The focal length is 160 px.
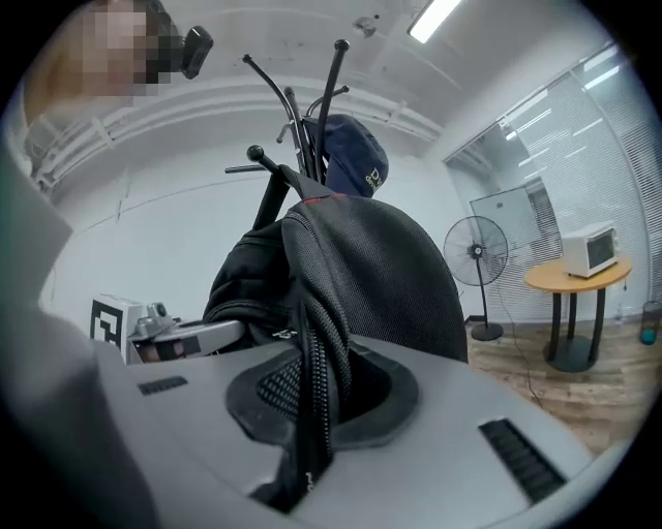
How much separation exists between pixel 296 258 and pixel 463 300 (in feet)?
8.605

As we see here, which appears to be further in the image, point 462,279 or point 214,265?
point 462,279

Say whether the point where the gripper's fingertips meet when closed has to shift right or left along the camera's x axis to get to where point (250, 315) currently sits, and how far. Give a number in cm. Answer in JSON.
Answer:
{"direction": "left", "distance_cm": 8.0}

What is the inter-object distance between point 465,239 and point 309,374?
2.272m

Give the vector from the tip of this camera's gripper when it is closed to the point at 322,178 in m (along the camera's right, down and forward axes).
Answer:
(-0.010, -0.202, 0.155)

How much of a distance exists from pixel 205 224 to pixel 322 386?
135.8 cm

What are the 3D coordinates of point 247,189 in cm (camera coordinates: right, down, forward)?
(-69.6, -59.3, 114.0)

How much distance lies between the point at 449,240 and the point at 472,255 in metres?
0.341

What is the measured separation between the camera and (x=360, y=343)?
0.092m

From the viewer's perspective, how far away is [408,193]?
5.720 feet

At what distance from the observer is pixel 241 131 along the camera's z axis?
122.3 centimetres

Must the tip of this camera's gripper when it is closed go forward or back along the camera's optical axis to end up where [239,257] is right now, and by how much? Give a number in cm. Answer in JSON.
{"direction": "forward", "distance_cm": 6.4}

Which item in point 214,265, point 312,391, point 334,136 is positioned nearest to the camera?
point 312,391

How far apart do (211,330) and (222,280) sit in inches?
2.44

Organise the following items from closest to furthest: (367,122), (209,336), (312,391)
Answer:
(312,391), (209,336), (367,122)

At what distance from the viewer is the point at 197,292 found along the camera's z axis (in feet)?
2.878

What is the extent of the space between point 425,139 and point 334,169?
257.9cm

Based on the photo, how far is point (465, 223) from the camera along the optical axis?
5.252 ft

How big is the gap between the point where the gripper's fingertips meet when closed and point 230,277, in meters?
0.133

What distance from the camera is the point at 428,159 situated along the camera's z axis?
195.3cm

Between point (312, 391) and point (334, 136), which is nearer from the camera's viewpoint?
point (312, 391)

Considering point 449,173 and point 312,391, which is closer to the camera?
point 312,391

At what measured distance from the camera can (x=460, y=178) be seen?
1.868m

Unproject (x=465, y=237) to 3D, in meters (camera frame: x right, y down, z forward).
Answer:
(1.670, -0.296, 1.578)

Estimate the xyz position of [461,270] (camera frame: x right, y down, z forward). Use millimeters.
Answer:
(1579, 113, 1571)

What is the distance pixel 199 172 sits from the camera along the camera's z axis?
3.364ft

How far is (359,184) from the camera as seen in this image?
251mm
